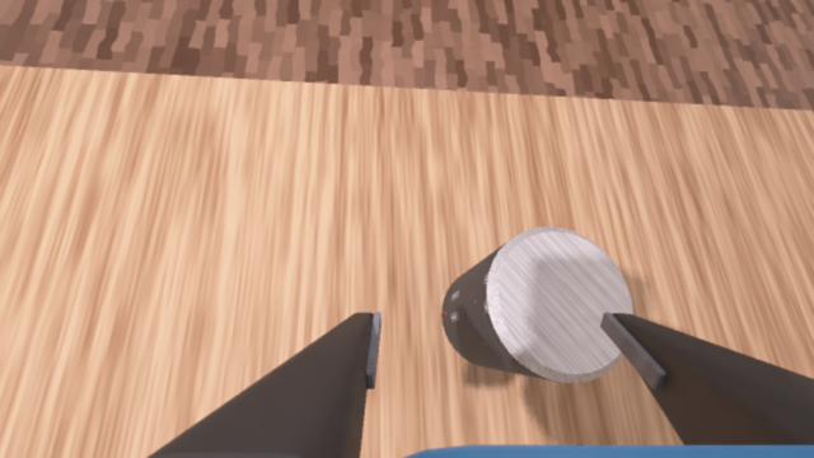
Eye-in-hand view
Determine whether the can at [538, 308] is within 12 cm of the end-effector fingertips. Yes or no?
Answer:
Yes.
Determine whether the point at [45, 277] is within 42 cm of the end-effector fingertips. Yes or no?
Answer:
Yes.
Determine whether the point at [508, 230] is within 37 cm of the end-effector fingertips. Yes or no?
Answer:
Yes.
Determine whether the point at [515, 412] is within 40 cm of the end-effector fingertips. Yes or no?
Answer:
Yes.
